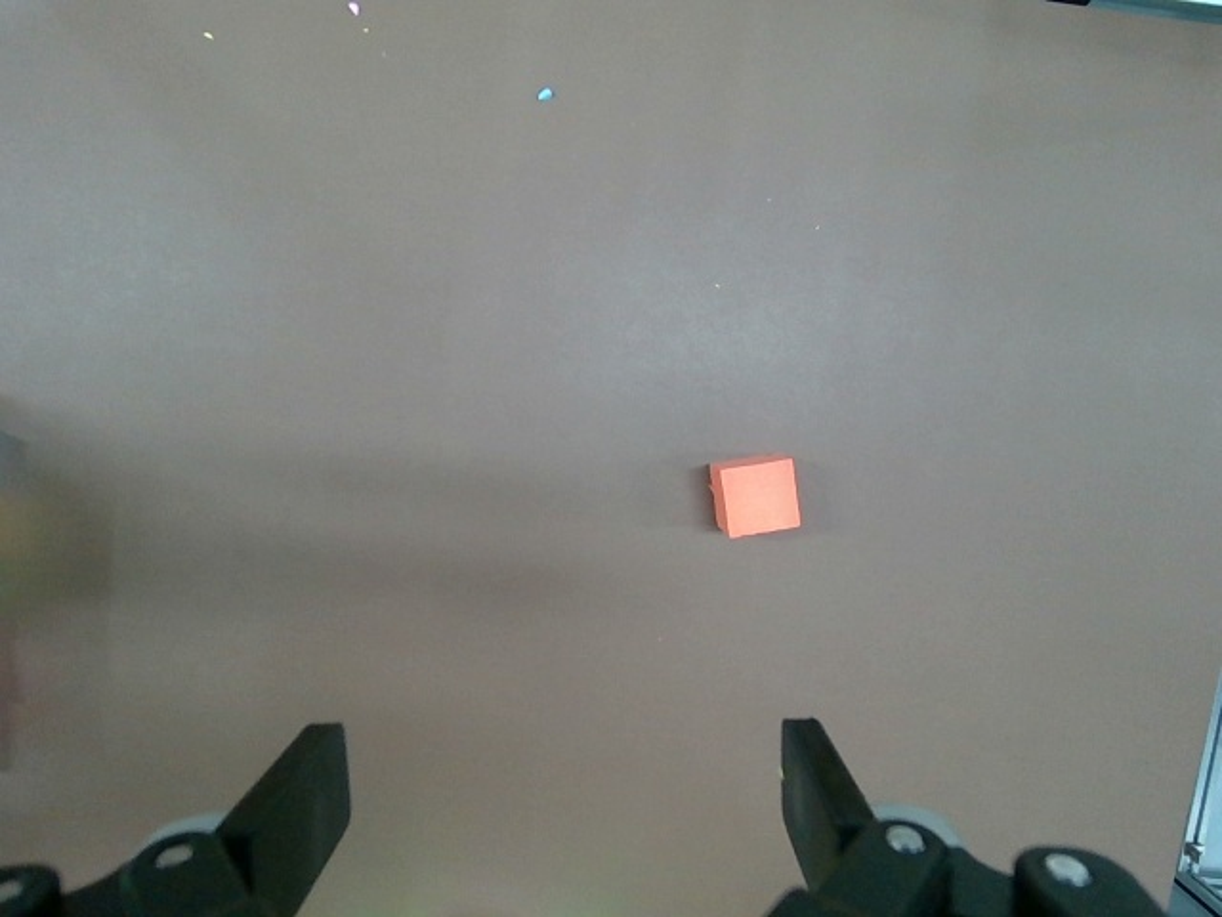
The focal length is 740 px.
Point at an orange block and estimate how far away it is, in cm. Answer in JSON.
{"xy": [758, 497], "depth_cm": 62.0}
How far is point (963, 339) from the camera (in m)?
0.669
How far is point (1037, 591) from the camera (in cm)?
69.4
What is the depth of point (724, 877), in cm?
71.7
